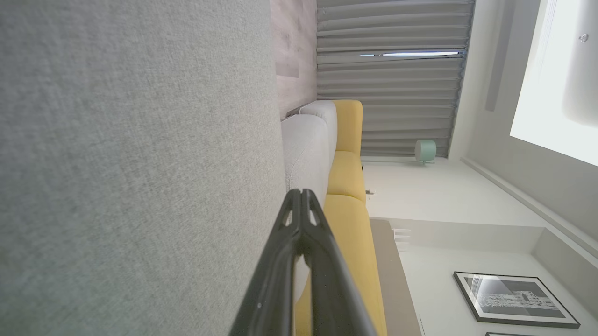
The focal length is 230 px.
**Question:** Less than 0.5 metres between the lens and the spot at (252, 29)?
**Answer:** yes

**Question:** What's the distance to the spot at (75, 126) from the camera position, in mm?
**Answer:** 89 millimetres

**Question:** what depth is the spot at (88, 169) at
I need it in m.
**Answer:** 0.094 metres

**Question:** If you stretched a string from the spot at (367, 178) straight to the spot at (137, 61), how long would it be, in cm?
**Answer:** 283.7 centimetres

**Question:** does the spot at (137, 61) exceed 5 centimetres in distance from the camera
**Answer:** yes

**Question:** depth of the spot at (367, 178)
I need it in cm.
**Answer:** 279.4 centimetres

